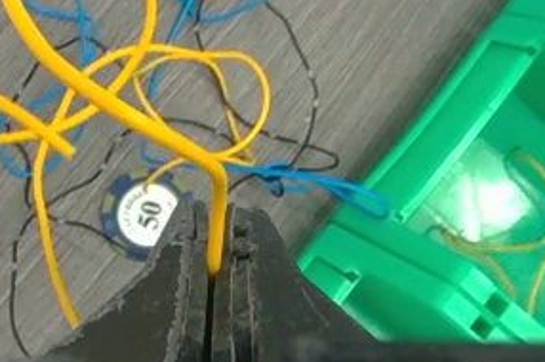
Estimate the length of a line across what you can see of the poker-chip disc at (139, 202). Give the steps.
True size: about 3.1 cm
Opposite edges: (116, 239), (156, 177)
Apparent size = sqrt((156 - 116)^2 + (239 - 177)^2) = 74 px
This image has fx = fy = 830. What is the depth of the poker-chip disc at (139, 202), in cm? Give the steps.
Depth = focal length * true size / apparent size = 830 * 3.1 / 74 = 34.8 cm
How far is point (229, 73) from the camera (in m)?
0.370
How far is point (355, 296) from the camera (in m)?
0.319
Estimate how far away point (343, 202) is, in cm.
33.4
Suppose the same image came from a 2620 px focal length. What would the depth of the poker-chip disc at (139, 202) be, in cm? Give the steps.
Depth = focal length * true size / apparent size = 2620 * 3.1 / 74 = 109.8 cm
